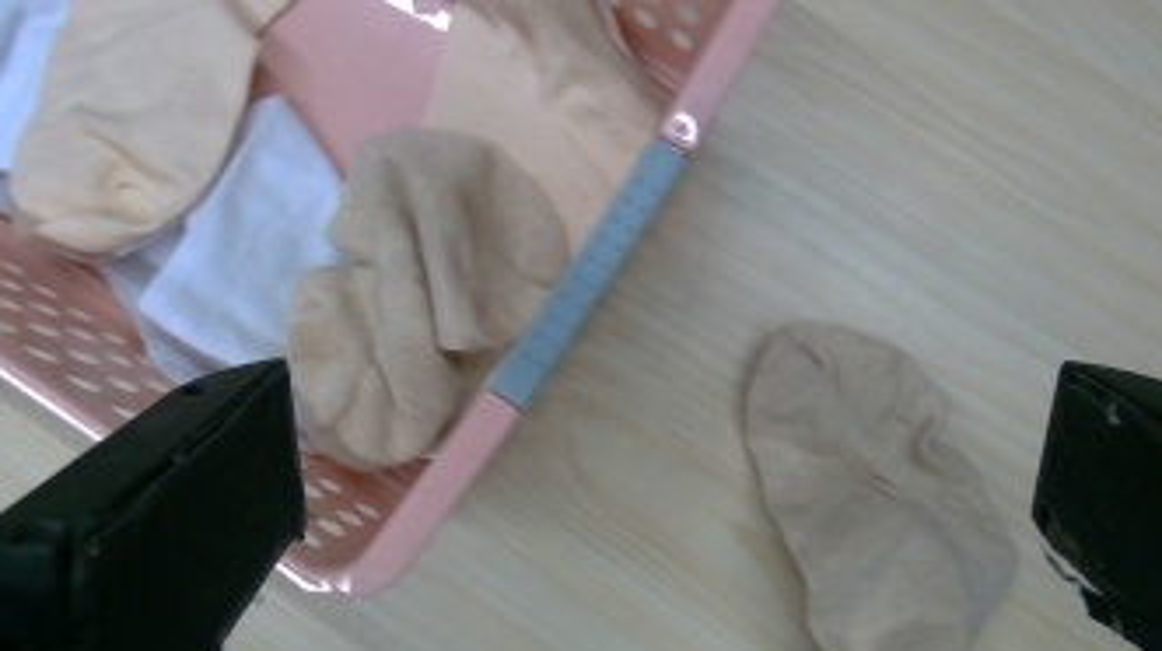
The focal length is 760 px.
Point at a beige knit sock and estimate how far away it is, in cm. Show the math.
Pixel: (446, 225)
Opposite edges: (337, 458), (492, 148)
Size in pixels = sqrt((492 - 337)^2 + (458 - 148)^2) = 347 px
Real size: about 11.8 cm
Depth = focal length * real size / size in pixels = 760 * 11.8 / 347 = 25.8 cm
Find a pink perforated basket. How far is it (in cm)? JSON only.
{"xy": [22, 309], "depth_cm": 22.9}
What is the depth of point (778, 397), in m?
0.27
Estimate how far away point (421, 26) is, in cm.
29.0
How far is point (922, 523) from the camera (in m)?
0.27
